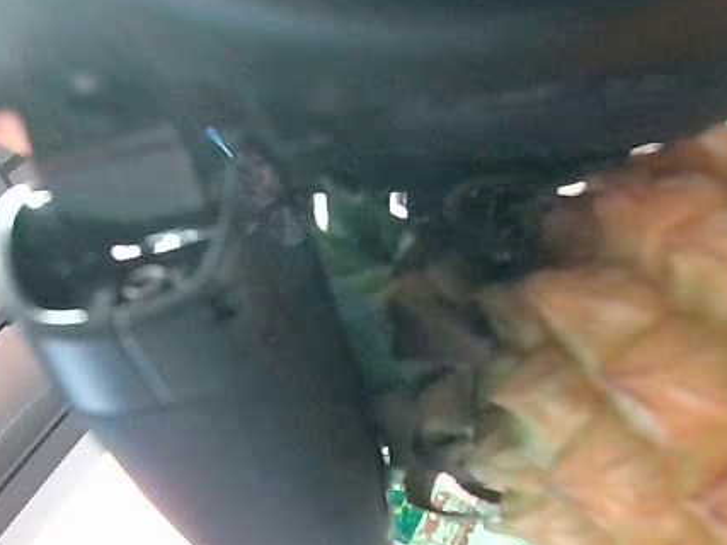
[request] Which is the far one, the spot at (627, 29) or the spot at (637, 263)?
[reply] The spot at (637, 263)
[request] Taking depth into account, what's the distance between the spot at (637, 263) and the spot at (283, 147) in millimeters?
[reply] 51 mm
[request] Give the 3D distance separating the spot at (610, 455) and the spot at (630, 309). In millimeters, please.
[reply] 22 mm
[request] How far does the camera sit from the spot at (630, 309) in millimeters?
[reply] 73 mm
[request] Let me know the depth of the spot at (622, 298). In millimeters, please.
[reply] 73 mm
